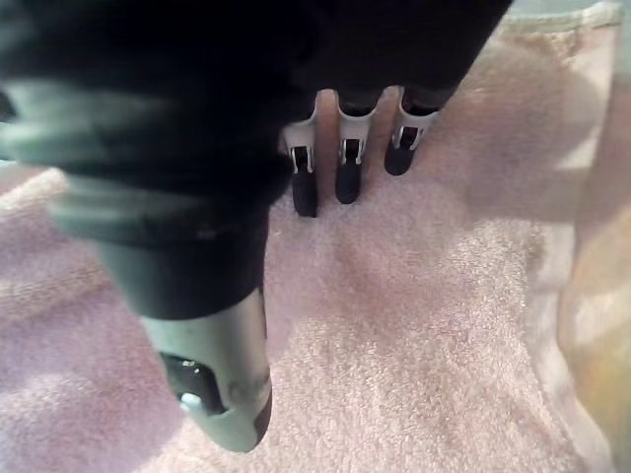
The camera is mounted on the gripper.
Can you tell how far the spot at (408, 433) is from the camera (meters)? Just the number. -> 0.132
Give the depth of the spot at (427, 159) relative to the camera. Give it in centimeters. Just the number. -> 16.1
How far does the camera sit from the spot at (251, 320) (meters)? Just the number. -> 0.066
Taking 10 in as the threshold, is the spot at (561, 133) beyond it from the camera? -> no
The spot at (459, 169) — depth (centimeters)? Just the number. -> 15.7
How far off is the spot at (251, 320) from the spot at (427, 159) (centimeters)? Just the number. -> 13.8
